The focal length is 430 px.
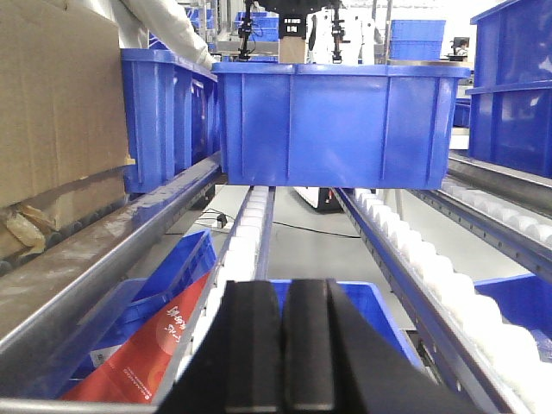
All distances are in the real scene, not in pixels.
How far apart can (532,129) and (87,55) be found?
0.706 meters

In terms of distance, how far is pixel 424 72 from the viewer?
0.567 metres

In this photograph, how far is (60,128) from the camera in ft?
1.130

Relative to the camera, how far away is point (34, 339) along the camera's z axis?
0.712 feet

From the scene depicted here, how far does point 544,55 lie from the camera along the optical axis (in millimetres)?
706

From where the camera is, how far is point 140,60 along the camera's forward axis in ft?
1.588

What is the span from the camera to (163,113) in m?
0.554

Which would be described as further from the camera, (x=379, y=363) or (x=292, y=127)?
(x=292, y=127)

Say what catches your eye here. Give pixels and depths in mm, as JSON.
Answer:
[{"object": "blue bin", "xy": [337, 120], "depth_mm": 600}]

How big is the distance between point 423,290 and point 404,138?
0.336 meters

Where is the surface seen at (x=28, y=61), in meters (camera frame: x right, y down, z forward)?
(-0.172, -0.092, 0.301)

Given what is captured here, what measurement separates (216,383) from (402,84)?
0.572 m

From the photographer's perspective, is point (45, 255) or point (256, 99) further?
point (256, 99)

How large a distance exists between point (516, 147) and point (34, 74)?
77.4 cm

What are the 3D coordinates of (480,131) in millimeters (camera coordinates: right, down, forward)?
(424, -126, 887)

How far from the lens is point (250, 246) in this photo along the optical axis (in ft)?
1.244

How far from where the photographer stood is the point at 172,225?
42.1 centimetres
